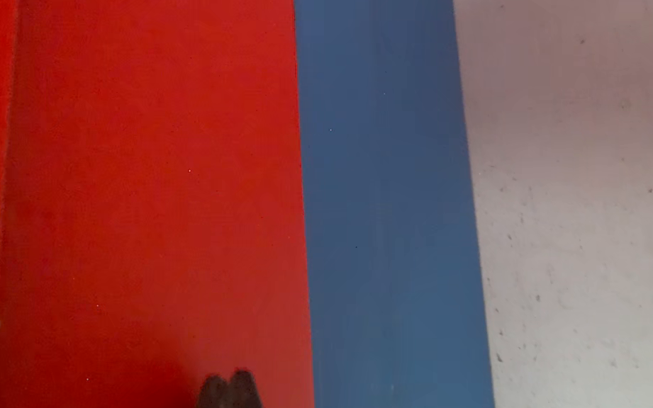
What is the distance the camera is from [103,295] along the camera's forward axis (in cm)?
7.9

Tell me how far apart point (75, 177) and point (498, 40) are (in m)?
0.199

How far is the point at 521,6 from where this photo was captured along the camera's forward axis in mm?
216

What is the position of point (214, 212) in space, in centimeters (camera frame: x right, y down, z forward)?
(-2.4, 0.1, 10.0)

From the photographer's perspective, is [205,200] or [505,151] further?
[505,151]

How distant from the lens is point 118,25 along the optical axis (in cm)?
8.1

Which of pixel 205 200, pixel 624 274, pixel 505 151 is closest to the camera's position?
pixel 205 200

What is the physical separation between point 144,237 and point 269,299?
0.121 feet

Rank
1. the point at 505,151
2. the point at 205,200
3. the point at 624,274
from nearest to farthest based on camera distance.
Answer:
the point at 205,200 → the point at 624,274 → the point at 505,151

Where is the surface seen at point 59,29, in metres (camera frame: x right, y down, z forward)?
(-0.045, -0.028, 0.071)

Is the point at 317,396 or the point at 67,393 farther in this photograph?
the point at 317,396

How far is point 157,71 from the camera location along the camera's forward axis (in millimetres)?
89

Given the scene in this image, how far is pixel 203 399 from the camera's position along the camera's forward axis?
3.47 inches

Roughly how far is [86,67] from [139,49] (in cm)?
1.2

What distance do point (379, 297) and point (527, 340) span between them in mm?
86

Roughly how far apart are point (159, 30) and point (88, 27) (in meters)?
0.016

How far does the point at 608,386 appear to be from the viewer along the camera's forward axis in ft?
0.655

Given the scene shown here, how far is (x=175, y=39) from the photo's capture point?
0.093m

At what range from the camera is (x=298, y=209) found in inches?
4.89

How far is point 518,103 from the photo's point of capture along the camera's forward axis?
0.216 metres

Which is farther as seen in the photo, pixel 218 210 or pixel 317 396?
pixel 317 396

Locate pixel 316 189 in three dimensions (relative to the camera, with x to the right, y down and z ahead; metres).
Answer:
(-0.004, -0.004, 0.134)

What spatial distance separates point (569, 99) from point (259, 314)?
158 mm
